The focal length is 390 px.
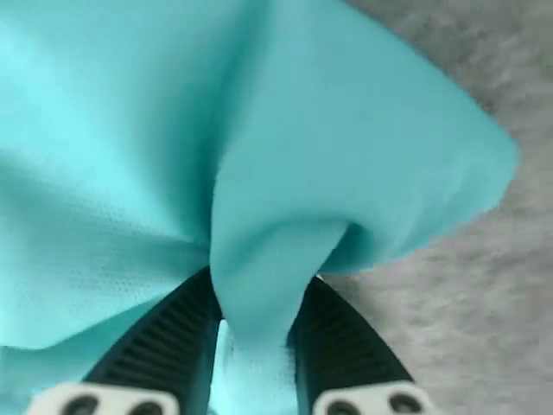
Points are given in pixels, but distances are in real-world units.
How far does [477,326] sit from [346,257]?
0.235ft

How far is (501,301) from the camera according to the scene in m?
0.145

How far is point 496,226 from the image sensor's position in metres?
0.125

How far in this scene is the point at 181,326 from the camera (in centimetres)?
9.7

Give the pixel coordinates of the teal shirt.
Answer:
(130,173)

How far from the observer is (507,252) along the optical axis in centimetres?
13.1

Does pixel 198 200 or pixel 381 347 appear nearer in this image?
pixel 381 347

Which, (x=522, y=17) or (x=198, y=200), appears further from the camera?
(x=198, y=200)

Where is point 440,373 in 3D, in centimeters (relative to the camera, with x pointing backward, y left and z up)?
(-17.0, -6.7, -7.2)

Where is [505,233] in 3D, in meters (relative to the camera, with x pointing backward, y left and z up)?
(-0.126, -0.071, -0.008)

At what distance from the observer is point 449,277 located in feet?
0.449

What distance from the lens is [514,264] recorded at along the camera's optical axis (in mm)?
135

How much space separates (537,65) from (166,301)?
0.112 meters

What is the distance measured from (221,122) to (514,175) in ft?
0.280

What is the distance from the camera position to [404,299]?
14.2cm

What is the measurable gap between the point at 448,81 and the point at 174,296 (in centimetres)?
9.0

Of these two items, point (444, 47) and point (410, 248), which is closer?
point (444, 47)

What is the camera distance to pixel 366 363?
0.283 ft
